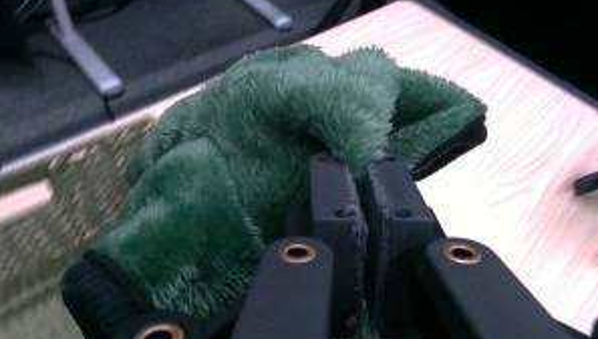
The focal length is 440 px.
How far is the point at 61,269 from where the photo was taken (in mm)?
376

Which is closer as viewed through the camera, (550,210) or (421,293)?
(421,293)

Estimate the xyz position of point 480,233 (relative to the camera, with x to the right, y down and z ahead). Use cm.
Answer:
(18.9, 6.6, 45.0)

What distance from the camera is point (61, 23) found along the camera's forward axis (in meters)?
1.521

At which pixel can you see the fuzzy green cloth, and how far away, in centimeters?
[290,134], 11.1 centimeters

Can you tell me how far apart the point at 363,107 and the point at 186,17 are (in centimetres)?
185.3

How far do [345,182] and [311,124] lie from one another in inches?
0.80

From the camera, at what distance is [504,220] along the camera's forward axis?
46.4cm

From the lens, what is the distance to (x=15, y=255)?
354mm

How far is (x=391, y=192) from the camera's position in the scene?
86 millimetres

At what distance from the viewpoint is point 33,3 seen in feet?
5.516

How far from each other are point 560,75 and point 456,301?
5.257 feet

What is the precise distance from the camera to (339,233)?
0.260 feet

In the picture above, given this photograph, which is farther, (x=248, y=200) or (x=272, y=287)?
(x=248, y=200)

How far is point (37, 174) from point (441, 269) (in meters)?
0.331

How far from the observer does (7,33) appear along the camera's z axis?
4.311ft

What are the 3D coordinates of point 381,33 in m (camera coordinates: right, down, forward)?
(0.129, -0.212, 0.672)

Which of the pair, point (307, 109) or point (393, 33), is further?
point (393, 33)
